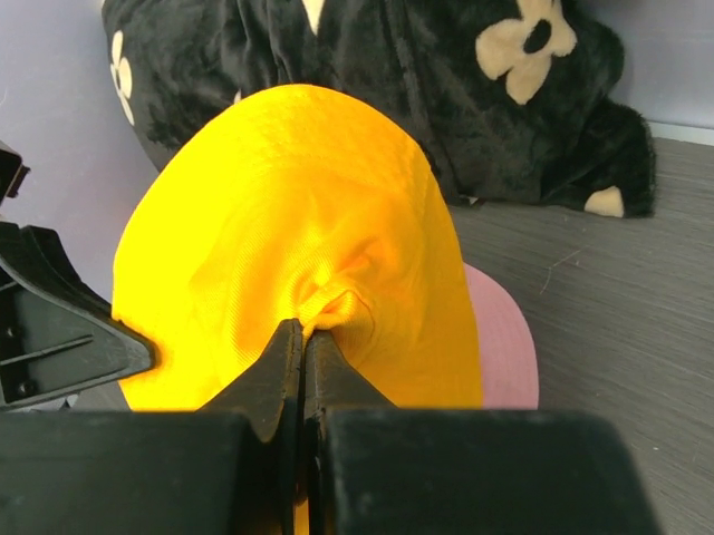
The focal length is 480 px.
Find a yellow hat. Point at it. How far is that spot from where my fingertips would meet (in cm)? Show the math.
Where the fingertips would meet: pixel (302, 332), depth: about 14.9 cm
Yellow hat: pixel (289, 225), depth: about 17.5 cm
Ahead = object depth - fingertip depth = 17.5 - 14.9 = 2.6 cm
Right of the fingertips: about -0.5 cm
Down from the fingertips: about -3.5 cm
Total distance = sqrt(ahead^2 + right^2 + down^2) = sqrt(2.6^2 + (-0.5)^2 + (-3.5)^2) = 4.4 cm
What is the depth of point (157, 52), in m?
0.53
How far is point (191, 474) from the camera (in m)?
0.03
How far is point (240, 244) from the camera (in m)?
0.18
